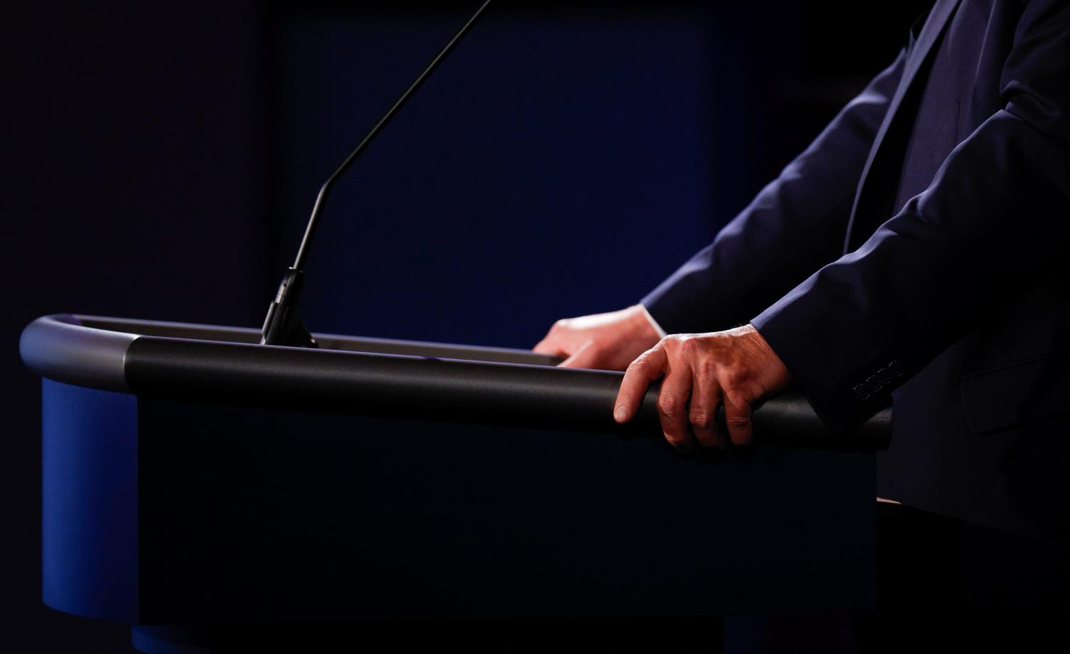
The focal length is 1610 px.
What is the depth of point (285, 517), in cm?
122.7
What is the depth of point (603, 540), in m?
1.264
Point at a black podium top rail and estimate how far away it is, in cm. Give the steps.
Pixel: (372, 379)
Edge pixels: (19, 347), (886, 430)
Size in the image = sqrt((886 - 19)^2 + (430 - 347)^2) = 871 px
Real size ≈ 67.0 cm
Depth = focal length * real size / size in the image = 1610 * 67.0 / 871 = 123.8 cm
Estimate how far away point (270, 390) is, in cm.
122.4
